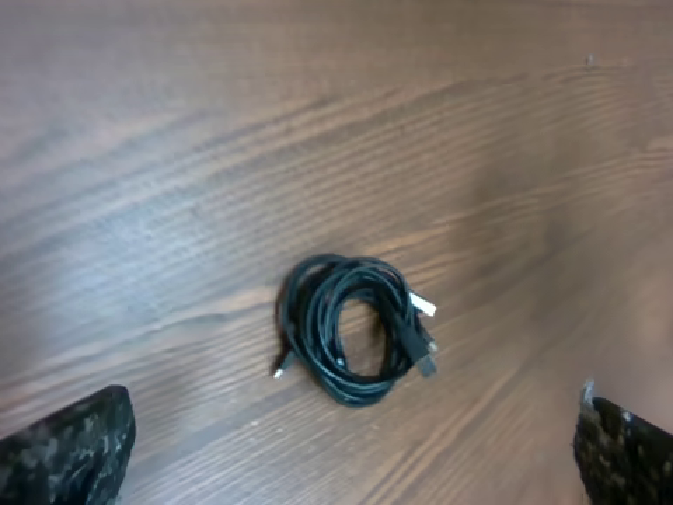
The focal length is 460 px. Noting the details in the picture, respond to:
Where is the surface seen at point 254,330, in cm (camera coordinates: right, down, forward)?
(-5.4, 5.2, 30.5)

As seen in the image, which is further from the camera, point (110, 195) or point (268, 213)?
point (268, 213)

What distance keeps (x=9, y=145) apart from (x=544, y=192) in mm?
468

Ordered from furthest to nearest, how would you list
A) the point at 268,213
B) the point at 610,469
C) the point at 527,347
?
the point at 527,347 → the point at 268,213 → the point at 610,469

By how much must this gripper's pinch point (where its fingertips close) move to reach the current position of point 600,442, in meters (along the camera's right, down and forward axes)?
(0.046, 0.002, -0.012)

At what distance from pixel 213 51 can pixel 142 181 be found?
104mm

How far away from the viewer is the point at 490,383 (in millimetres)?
416

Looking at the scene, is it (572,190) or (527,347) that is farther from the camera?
(572,190)

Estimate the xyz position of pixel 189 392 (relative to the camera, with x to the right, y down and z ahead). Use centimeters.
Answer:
(-8.9, 8.5, 28.1)

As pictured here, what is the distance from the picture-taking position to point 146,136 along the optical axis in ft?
0.928

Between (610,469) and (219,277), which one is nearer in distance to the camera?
(610,469)

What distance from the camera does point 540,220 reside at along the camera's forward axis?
479 millimetres

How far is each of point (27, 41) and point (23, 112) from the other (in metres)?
0.041

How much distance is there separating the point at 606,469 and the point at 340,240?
0.898 ft

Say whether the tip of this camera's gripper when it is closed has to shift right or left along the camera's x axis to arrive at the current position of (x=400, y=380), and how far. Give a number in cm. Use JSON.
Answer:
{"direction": "right", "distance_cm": 4.7}

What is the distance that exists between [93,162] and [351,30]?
22.6 centimetres

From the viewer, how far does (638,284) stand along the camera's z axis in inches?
22.85

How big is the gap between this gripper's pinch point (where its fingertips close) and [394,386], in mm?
278

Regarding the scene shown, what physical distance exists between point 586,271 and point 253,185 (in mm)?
410

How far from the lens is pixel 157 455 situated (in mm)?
269

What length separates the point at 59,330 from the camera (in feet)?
0.822

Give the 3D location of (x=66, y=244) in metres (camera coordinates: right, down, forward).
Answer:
(-0.147, -0.004, 0.256)

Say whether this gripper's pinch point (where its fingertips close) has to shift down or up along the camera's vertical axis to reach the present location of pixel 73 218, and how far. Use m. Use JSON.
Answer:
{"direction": "up", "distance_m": 0.053}

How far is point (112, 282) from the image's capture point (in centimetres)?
26.5

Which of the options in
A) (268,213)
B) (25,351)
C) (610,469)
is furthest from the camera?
(268,213)

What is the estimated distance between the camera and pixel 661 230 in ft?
2.063

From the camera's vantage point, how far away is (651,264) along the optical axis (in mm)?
604
